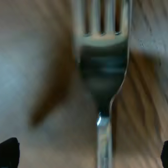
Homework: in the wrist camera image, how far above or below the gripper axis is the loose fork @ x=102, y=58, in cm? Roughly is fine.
up 5 cm
